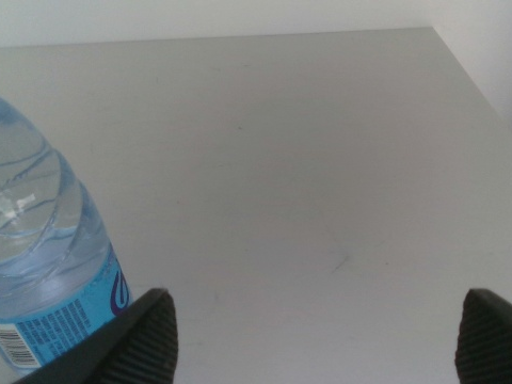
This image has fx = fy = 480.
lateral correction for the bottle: left
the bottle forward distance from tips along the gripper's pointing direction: 6.2 cm
